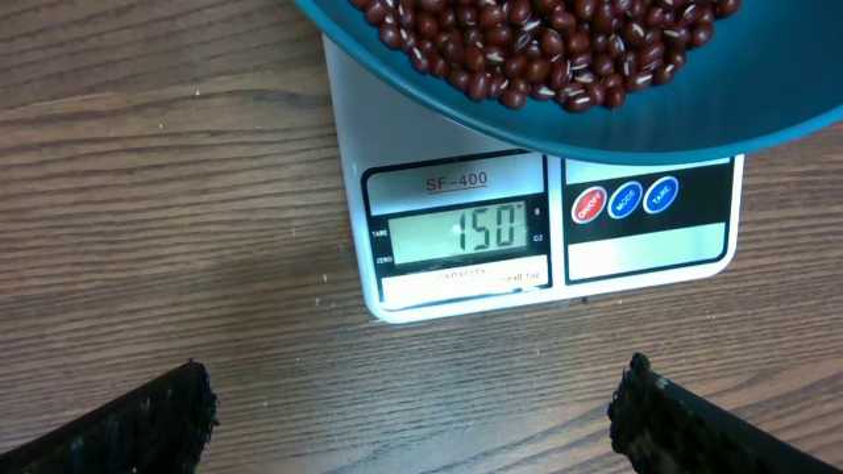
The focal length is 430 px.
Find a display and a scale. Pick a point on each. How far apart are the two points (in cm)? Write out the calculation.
Display: at (457, 232), depth ≈ 16.2 cm
Scale: at (498, 225), depth ≈ 16.3 cm
Gap across the image ≈ 1.6 cm
Depth gap = 16.3 − 16.2 = 0.1 cm
Total distance = √(gap across the image² + depth gap²) = √(1.6² + 0.1²) = 1.6 cm
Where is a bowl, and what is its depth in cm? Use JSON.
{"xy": [754, 94], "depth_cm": 9.9}
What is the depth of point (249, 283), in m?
0.177
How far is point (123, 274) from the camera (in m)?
0.173
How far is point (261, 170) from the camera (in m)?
0.171
